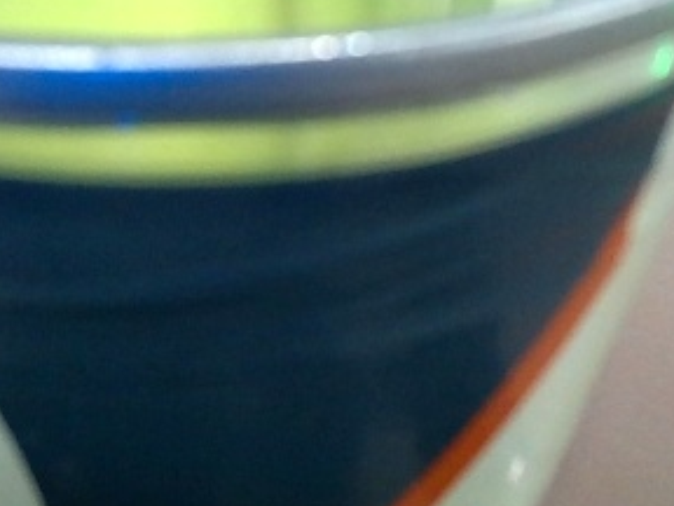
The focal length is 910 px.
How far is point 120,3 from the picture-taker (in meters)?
0.158

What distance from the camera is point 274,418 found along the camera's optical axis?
0.089m

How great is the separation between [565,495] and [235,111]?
0.751ft

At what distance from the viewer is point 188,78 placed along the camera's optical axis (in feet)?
0.246

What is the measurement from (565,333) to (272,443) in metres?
0.068

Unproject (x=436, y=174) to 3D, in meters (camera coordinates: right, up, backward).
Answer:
(0.009, 0.008, -0.088)

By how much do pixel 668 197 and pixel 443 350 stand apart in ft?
0.948

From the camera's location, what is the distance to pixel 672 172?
1.212ft

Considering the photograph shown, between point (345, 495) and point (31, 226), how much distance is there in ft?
0.141

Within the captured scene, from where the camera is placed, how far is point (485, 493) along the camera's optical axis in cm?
15.6

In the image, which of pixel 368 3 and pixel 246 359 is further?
pixel 368 3

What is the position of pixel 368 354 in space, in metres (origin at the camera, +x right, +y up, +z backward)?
(0.003, -0.010, -0.092)

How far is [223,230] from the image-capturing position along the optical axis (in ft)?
0.264

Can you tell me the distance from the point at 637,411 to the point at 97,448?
249 millimetres

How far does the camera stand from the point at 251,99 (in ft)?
0.252

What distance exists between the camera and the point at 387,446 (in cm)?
9.7

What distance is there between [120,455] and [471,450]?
0.152 feet

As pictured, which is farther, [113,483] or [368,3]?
[368,3]

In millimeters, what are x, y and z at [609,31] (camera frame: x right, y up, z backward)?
(28, 23, -95)

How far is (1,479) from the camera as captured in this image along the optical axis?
88 mm

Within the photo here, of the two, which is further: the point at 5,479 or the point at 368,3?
the point at 368,3
